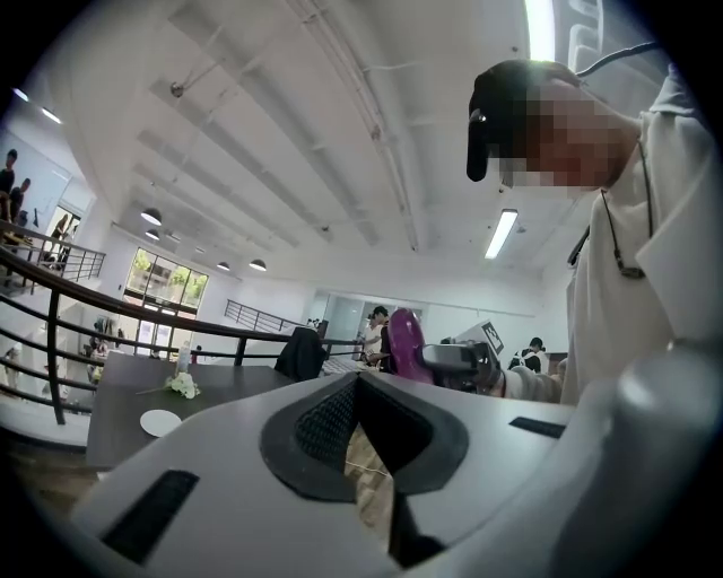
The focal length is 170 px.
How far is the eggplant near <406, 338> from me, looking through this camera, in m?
0.22

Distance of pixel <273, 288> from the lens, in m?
6.19

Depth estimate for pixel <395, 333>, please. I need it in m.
0.23

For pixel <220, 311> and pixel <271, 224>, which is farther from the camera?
pixel <220, 311>

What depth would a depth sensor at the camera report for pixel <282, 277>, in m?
6.13

